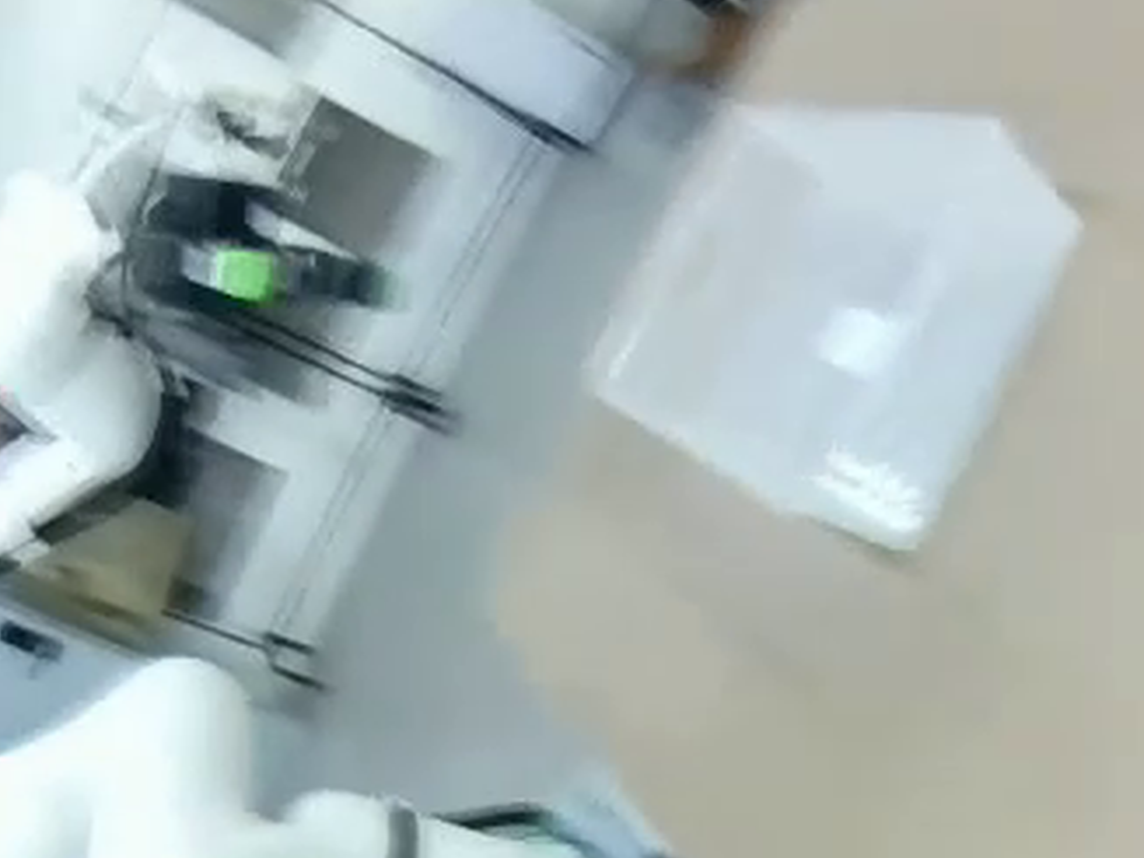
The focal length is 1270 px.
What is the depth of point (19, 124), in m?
3.222
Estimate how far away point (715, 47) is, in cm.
333.4
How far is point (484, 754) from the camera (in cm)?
287.3
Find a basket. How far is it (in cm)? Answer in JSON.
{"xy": [844, 313], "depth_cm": 72.9}
